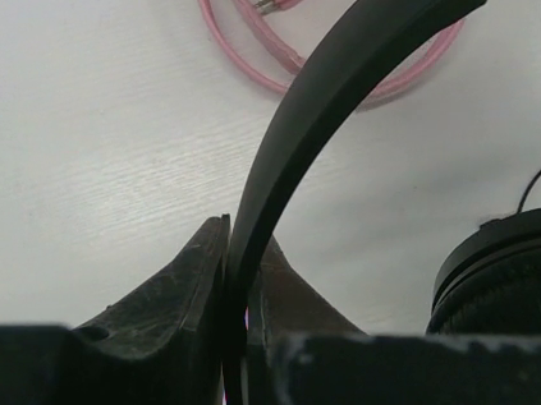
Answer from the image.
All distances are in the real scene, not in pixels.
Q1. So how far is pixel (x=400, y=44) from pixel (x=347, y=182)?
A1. Best guess: 0.301 m.

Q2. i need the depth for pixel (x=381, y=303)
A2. I'd estimate 0.375 m.

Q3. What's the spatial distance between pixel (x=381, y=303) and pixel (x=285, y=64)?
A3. 0.171 m or so.

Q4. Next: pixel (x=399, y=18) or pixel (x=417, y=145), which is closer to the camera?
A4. The closer one is pixel (x=399, y=18).

